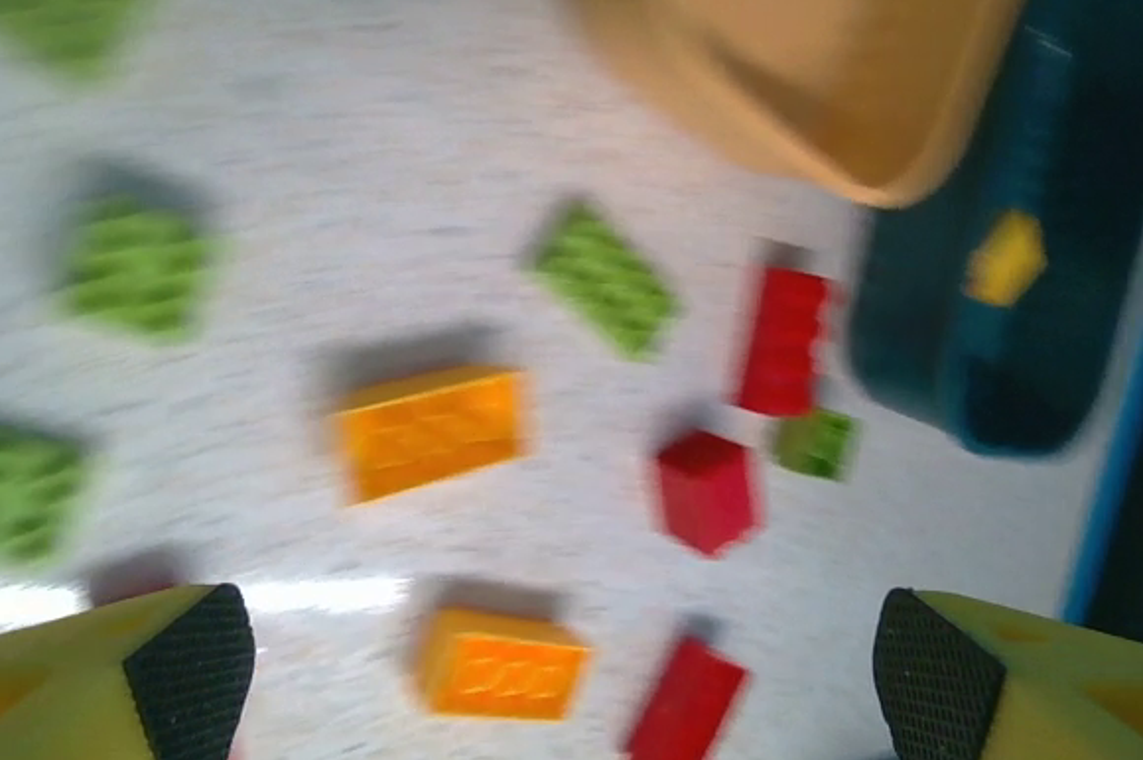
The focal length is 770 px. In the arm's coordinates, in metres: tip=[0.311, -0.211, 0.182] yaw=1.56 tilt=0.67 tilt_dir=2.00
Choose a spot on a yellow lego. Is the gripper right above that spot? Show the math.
Yellow lego: at (418, 430)
Spot straight below the gripper: (236, 366)
Error right in the picture ≈ 0.049 m
Error up in the picture ≈ -0.023 m
Picture right, in the arm's axes = (cos(yaw), sin(yaw)) = (cos(1.56), sin(1.56)) = (0.011, 1.000)
Picture up, in the arm's axes = (-sin(yaw), cos(yaw)) = (-1.000, 0.011)
Move = error right × picture right + error up × picture up = 0.049 × (0.011, 1.000) + (-0.023) × (-1.000, 0.011) = (0.024, 0.049) m
New position = tip + move = (0.311, -0.211) + (0.024, 0.049) = (0.335, -0.162) m
Length of the move = √(0.024² + 0.049²) = 0.055 m
Lined up (within 0.02 m)? 0.055 ≥ 0.02, so no
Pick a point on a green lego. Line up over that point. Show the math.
Green lego: at (584, 262)
Spot straight below the gripper: (236, 366)
Error right in the picture ≈ 0.120 m
Error up in the picture ≈ 0.025 m
Picture right, in the arm's axes = (cos(yaw), sin(yaw)) = (cos(1.56), sin(1.56)) = (0.011, 1.000)
Picture up, in the arm's axes = (-sin(yaw), cos(yaw)) = (-1.000, 0.011)
Move = error right × picture right + error up × picture up = 0.120 × (0.011, 1.000) + 0.025 × (-1.000, 0.011) = (-0.024, 0.120) m
New position = tip + move = (0.311, -0.211) + (-0.024, 0.120) = (0.287, -0.091) m
Length of the move = √((-0.024)² + 0.120²) = 0.122 m
Lined up before the move (within 0.02 m)? 0.122 ≥ 0.02, so no
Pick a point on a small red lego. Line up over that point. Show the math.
Small red lego: at (676, 729)
Spot straight below the gripper: (236, 366)
Error right in the picture ≈ 0.164 m
Error up in the picture ≈ -0.183 m
Picture right, in the arm's axes = (cos(yaw), sin(yaw)) = (cos(1.56), sin(1.56)) = (0.011, 1.000)
Picture up, in the arm's axes = (-sin(yaw), cos(yaw)) = (-1.000, 0.011)
Move = error right × picture right + error up × picture up = 0.164 × (0.011, 1.000) + (-0.183) × (-1.000, 0.011) = (0.185, 0.162) m
New position = tip + move = (0.311, -0.211) + (0.185, 0.162) = (0.496, -0.049) m
Length of the move = √(0.185² + 0.162²) = 0.246 m
Lined up before the move (within 0.02 m)? 0.246 ≥ 0.02, so no
